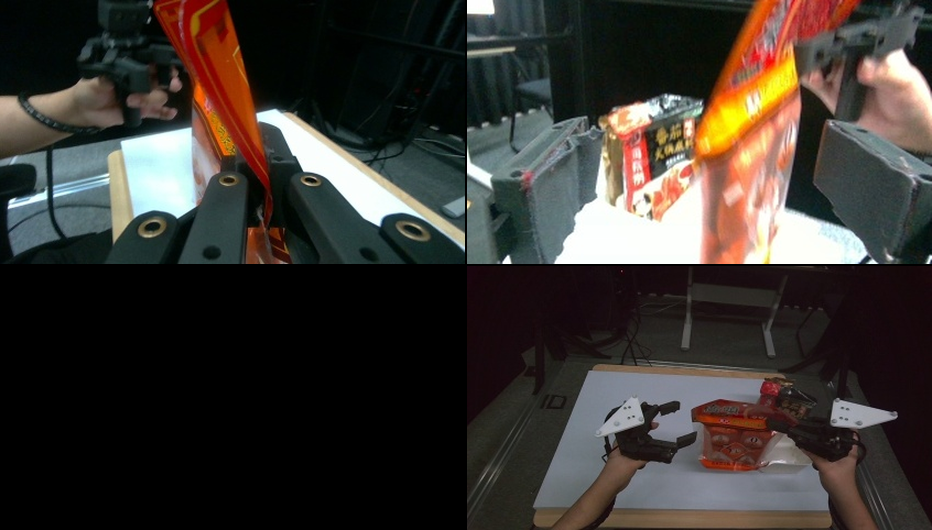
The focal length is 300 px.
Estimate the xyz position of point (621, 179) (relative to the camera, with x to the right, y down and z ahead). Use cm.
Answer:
(-11.9, 7.1, 44.5)

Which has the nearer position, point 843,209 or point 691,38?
point 843,209

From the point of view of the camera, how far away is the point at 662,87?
135.3 cm

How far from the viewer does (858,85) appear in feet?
0.927

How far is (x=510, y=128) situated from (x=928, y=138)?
2.548m

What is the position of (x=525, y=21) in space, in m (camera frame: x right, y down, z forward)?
(-1.346, -0.854, 2.179)

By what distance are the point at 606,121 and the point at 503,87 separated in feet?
7.449

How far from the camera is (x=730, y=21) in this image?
1.150 m

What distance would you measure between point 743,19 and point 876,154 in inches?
44.96

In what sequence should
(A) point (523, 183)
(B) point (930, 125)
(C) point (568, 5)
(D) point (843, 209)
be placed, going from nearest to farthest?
(A) point (523, 183), (D) point (843, 209), (B) point (930, 125), (C) point (568, 5)

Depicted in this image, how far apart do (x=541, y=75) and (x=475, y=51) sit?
3.909 ft

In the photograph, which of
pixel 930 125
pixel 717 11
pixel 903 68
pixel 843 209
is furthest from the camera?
pixel 717 11

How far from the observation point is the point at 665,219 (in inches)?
18.00

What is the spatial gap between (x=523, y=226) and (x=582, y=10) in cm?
149.3

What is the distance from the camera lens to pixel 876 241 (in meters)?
0.081

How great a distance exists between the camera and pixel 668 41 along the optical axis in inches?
50.24

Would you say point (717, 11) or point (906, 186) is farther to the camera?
point (717, 11)

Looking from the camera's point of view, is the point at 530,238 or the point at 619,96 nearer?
the point at 530,238

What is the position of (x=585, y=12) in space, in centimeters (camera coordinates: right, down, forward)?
(-53.7, -56.0, 135.3)

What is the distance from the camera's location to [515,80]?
2.259 m

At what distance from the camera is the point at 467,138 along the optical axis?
1989mm

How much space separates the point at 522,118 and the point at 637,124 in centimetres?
241.1

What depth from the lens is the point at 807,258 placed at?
1.551 feet
